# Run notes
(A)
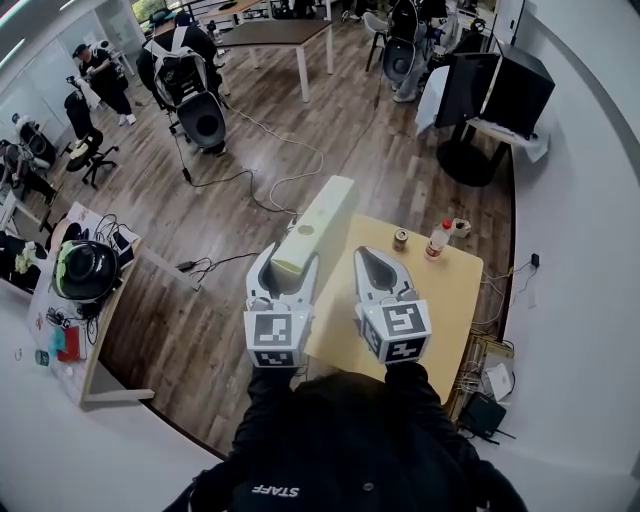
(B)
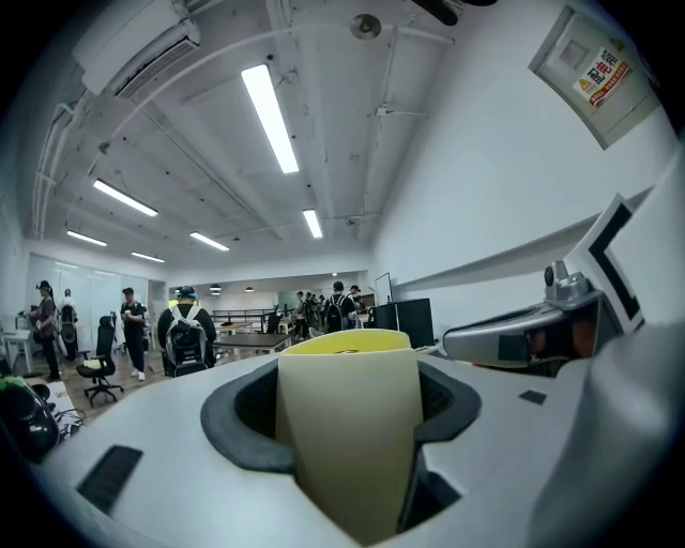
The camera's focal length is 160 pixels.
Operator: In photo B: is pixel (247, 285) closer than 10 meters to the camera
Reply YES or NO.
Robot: YES
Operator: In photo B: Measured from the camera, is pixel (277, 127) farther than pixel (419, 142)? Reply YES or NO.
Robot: NO
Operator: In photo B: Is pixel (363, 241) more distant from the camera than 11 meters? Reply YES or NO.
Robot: NO
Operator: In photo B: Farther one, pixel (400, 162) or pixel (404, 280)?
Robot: pixel (404, 280)
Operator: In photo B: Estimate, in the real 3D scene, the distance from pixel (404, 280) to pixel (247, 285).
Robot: approx. 5.40 meters
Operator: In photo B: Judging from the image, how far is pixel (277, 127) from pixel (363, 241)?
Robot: approx. 4.04 meters
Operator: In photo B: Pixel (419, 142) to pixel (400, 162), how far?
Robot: approx. 0.60 meters
